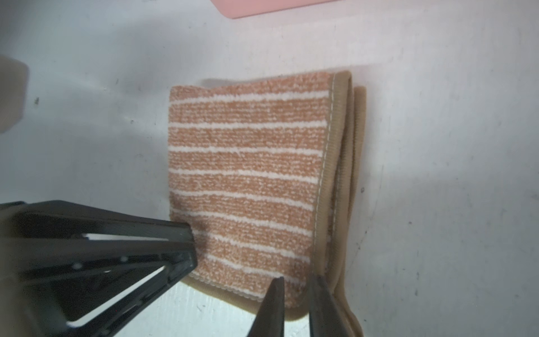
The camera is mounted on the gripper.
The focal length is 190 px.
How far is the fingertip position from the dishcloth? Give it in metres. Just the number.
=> 0.070
